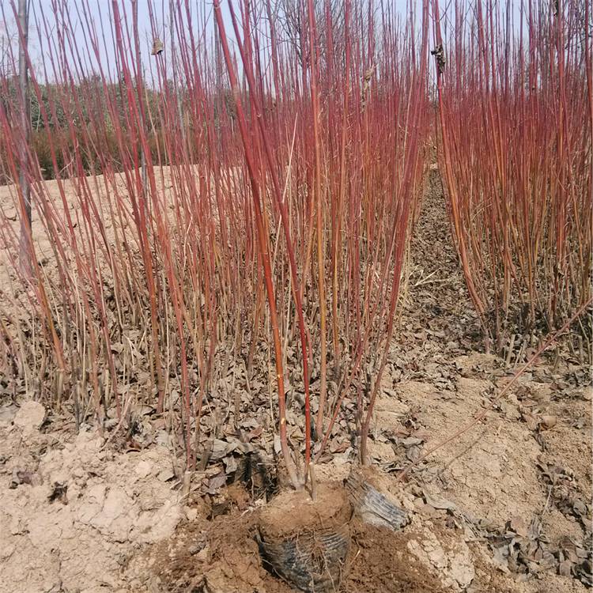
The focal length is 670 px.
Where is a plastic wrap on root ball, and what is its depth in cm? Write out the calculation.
Location: (375, 504)
Edge pixels: (346, 481), (401, 527)
Apparent span = sqrt((401 - 346)**2 + (527 - 481)**2) = 72 px
True span ~ 15.0 cm
Depth = focal length * true span / apparent span = 670 * 15.0 / 72 = 139.6 cm
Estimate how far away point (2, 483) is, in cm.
151.1
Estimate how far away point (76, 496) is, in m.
1.482
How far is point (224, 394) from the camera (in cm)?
181.6
